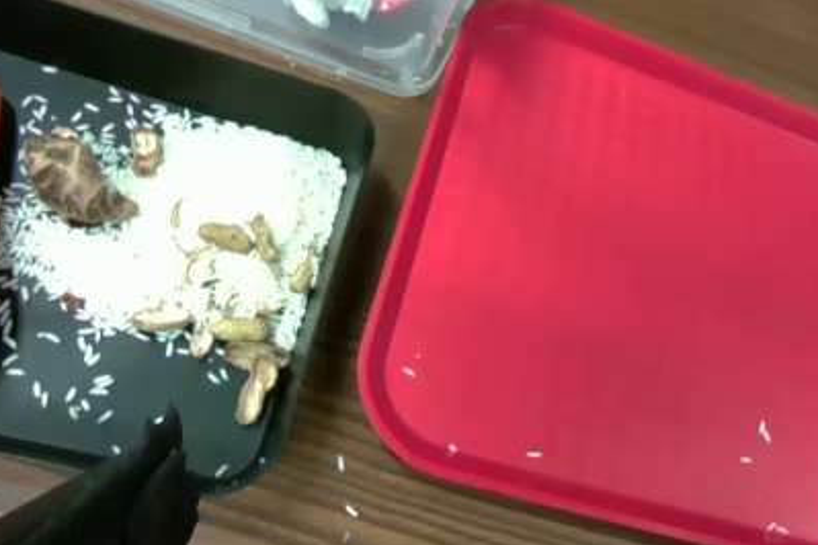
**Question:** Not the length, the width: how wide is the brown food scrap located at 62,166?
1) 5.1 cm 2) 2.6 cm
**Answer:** 2

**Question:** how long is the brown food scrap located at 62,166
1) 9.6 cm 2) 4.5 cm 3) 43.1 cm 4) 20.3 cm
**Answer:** 2

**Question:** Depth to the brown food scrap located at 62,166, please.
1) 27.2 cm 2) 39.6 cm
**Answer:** 1

